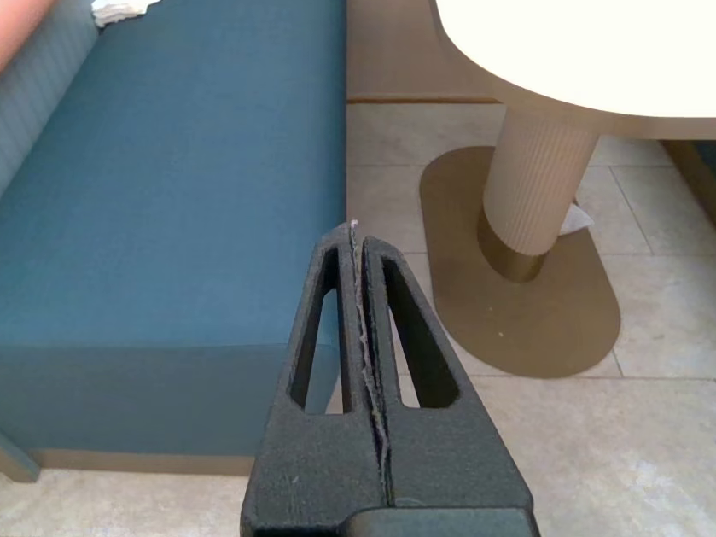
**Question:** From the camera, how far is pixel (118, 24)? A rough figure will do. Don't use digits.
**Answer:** One hundred eleven centimetres

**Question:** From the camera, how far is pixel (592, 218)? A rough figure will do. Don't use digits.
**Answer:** One hundred forty-six centimetres

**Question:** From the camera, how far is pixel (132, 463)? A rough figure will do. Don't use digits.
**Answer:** Eighty-eight centimetres

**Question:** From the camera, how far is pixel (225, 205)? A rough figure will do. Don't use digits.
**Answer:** Seventy-three centimetres

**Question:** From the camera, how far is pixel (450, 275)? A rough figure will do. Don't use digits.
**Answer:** One hundred thirty centimetres

